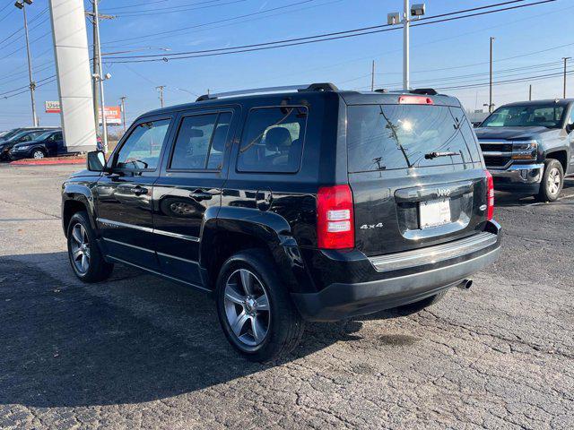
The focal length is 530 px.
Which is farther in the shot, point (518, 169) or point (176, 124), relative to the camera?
point (518, 169)

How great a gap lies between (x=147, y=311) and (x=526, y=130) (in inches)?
328

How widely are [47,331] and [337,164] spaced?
2894 mm

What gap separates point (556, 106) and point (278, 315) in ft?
31.7

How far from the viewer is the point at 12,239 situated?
859 centimetres

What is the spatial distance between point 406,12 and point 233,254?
66.2ft

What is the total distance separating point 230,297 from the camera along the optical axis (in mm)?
3920

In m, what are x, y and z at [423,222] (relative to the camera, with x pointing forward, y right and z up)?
(3.63, 0.93, -0.05)

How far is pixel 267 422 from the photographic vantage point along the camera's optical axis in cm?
300

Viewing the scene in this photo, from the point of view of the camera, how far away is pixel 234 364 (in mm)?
3768

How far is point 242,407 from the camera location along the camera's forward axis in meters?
3.18

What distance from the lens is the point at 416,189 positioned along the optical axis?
356cm

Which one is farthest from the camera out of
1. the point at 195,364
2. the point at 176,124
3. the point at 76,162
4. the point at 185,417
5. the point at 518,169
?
the point at 76,162

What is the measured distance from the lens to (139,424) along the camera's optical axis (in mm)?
3025

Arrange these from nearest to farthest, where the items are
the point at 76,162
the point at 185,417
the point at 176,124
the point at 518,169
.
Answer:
the point at 185,417, the point at 176,124, the point at 518,169, the point at 76,162

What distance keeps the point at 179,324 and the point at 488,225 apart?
8.79 ft

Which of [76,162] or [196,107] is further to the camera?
[76,162]

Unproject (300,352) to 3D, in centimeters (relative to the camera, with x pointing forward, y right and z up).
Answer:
(392, 10, -101)

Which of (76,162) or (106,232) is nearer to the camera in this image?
(106,232)

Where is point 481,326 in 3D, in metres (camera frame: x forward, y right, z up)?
(4.30, 1.56, -0.90)

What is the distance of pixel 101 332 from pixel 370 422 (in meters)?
2.43

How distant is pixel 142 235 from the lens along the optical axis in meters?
4.81

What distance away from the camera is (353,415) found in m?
3.05
